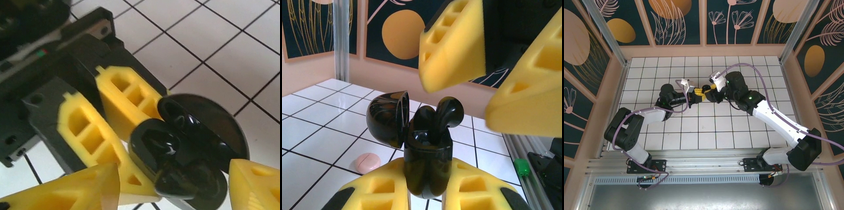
Seen from the camera, the case near (184, 171) lies at a depth of 10.0 cm.
The side-to-side move that centers the gripper on the case near (184, 171) is 0.4 cm to the right.
